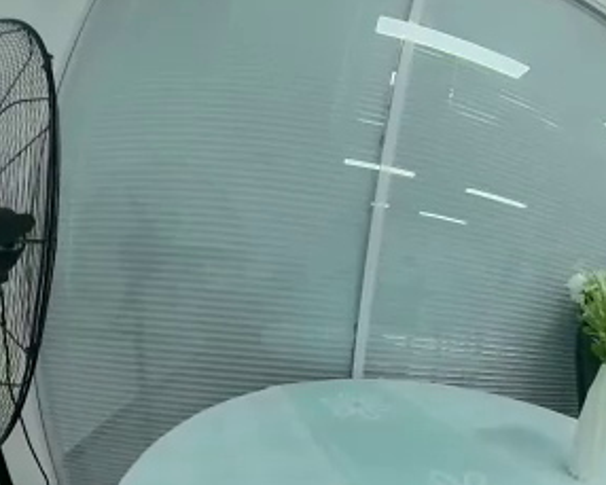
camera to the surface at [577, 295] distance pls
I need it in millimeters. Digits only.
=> 374
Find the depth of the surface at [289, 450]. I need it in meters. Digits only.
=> 0.445
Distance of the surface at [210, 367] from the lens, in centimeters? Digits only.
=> 91.3
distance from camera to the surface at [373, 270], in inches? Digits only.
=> 35.3
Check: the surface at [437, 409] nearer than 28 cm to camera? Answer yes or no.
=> No
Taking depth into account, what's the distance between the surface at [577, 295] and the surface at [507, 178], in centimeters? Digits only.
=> 63.6
